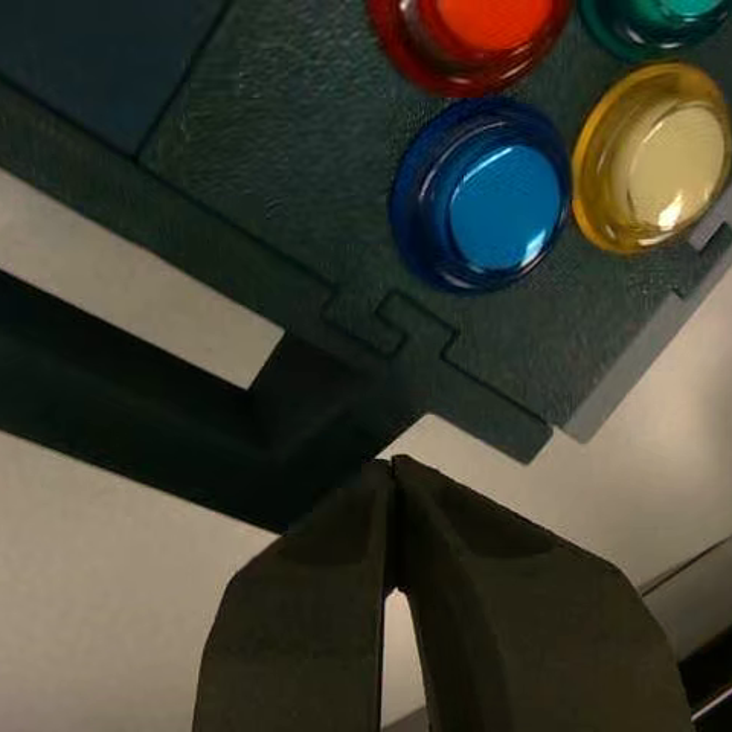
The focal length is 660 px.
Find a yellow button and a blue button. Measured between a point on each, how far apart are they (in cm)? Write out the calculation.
Yellow button: pixel (651, 153), depth ≈ 11.4 cm
Blue button: pixel (481, 183), depth ≈ 10.7 cm
Difference across the image ≈ 3.2 cm
Depth difference = 11.4 − 10.7 = 0.7 cm
Total distance = √(difference across the image² + depth difference²) = √(3.2² + 0.7²) = 3.3 cm
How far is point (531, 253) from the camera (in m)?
0.11
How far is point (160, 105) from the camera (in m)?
0.09
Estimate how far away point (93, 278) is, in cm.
18.6
